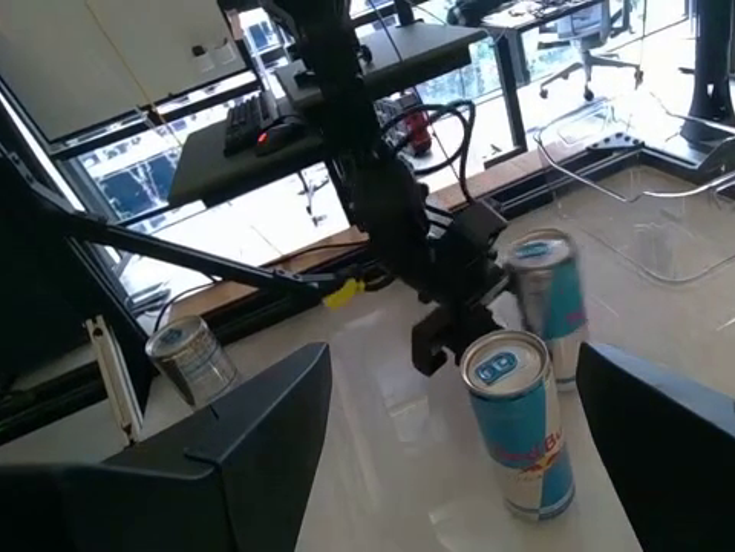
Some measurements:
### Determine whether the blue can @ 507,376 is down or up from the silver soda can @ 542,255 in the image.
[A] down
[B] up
[A] down

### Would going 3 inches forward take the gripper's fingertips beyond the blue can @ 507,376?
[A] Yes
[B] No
[B] No

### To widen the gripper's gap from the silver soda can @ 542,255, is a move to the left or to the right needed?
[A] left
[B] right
[A] left

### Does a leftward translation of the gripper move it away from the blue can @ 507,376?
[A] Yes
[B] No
[A] Yes

